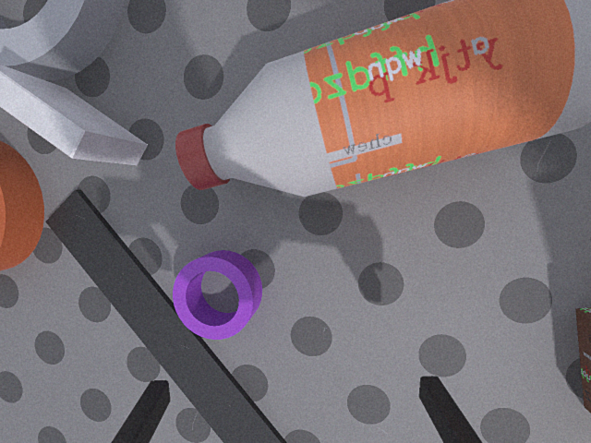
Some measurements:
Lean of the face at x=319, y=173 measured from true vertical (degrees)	40
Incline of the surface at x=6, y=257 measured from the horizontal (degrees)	89
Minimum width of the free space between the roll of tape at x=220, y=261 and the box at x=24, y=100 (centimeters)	7.1
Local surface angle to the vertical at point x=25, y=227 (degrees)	0
